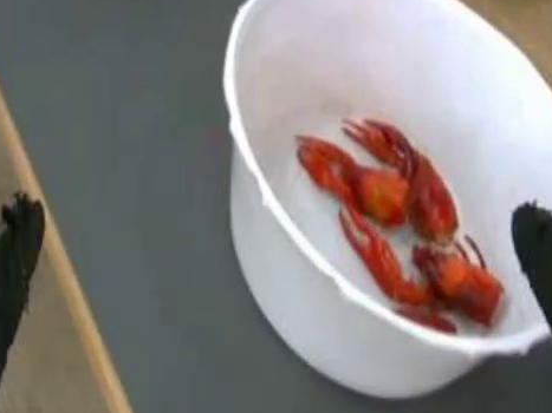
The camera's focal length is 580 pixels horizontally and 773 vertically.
Guess how far the white bowl near (398, 175) is from the lens. Tell me briefly.
Maybe 44.4 centimetres.
Checking: how far is the surface at (95, 182) from my camera right now? Tell me briefly.
About 37.8 centimetres.
How far does the surface at (135, 158) lie from the point of view of this shot? Tell me briefly.
Close to 39.7 centimetres.
For this image, determine the depth of the surface at (168, 145). Tell me briefly.
Approximately 41.1 centimetres.
Depth check: which is nearer the camera, the surface at (57, 359) or the surface at (92, 303)? Tell me briefly.
Should be the surface at (92, 303).
